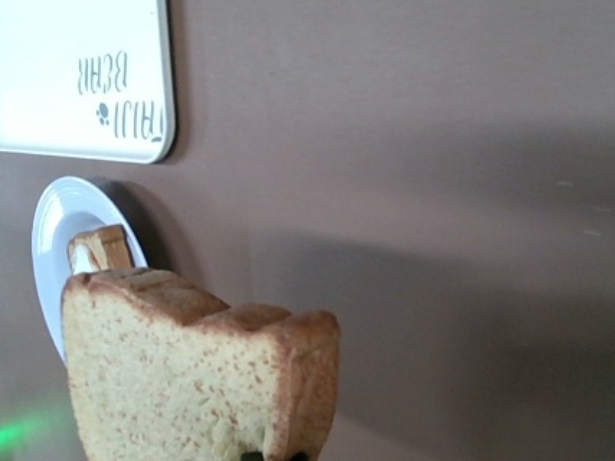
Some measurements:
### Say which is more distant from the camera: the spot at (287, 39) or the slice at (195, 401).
spot at (287, 39)

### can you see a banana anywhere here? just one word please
no

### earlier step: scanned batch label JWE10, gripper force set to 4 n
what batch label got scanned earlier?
it was JWE10

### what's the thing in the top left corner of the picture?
it's a flat white board or tray with a rounded corner and the words taiji bear printed on it.

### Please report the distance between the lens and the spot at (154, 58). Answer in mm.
422

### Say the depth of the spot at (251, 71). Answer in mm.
363

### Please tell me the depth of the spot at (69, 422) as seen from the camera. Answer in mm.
677

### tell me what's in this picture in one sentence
a thick piece of bread is up close near the bottom, with a white plate holding more bread behind it and a white board with writing on it, all on a brownish surface.

